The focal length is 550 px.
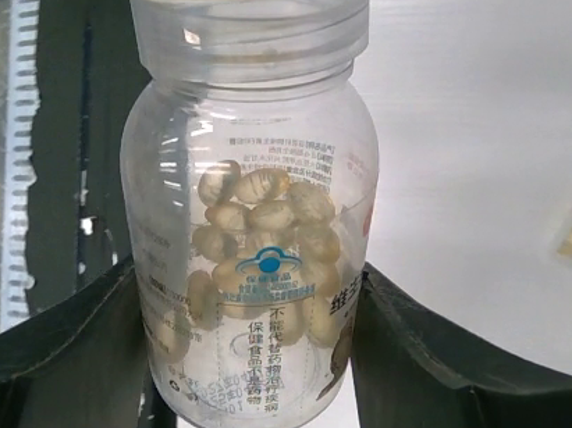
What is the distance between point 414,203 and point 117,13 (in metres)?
0.236

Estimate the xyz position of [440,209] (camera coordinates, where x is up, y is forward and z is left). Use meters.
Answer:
(0.003, 0.309, -0.086)

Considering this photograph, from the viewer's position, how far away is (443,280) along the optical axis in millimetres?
308

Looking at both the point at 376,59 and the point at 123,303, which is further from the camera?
the point at 376,59

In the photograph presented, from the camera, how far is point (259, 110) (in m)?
0.081

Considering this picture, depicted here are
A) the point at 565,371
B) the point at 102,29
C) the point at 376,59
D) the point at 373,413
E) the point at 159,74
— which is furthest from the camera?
the point at 102,29

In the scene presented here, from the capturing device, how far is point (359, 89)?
322 mm

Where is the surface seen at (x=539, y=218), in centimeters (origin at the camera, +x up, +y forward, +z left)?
(-0.2, 29.5, -13.4)

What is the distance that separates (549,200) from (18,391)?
28.6cm

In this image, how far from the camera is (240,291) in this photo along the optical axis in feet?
0.309

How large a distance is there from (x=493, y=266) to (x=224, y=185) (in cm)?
25.0

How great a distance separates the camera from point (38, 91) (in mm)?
381

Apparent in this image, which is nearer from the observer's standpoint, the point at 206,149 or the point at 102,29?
the point at 206,149

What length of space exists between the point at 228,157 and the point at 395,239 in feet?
0.798

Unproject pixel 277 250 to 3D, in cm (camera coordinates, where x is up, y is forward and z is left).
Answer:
(-0.6, 9.1, 0.1)

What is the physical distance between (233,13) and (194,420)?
0.289 ft

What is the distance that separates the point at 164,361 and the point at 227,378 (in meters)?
0.016

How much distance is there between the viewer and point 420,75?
12.28 inches

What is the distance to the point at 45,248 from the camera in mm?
379

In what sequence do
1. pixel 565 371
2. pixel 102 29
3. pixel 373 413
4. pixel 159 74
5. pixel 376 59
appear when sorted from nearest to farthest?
pixel 159 74 → pixel 373 413 → pixel 565 371 → pixel 376 59 → pixel 102 29

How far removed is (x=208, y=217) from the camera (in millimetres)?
88

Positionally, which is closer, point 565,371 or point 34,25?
point 565,371

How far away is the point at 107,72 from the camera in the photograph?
368mm
